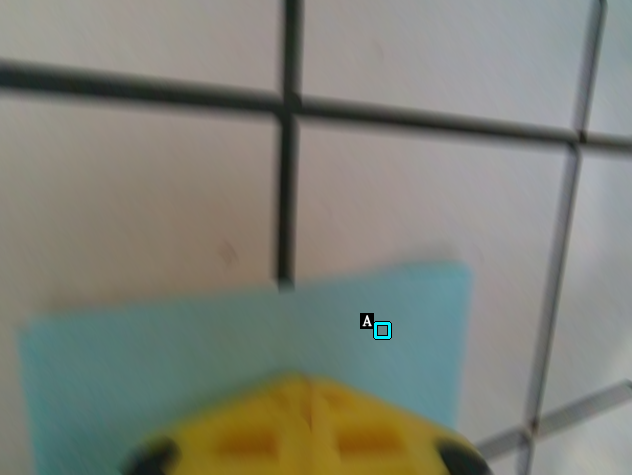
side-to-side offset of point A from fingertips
2.0 cm right
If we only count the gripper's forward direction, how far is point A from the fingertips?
1.3 cm
